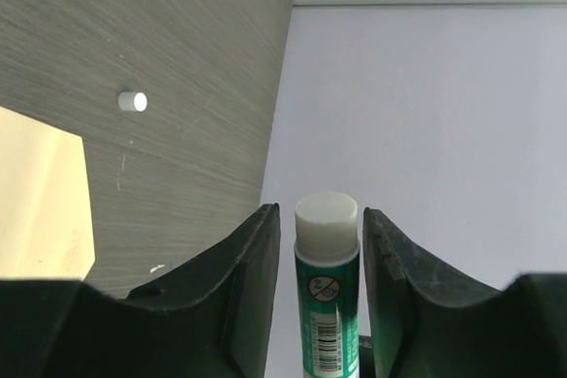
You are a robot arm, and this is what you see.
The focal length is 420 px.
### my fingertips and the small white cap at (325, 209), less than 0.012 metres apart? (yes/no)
no

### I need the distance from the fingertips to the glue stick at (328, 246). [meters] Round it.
around 0.03 metres

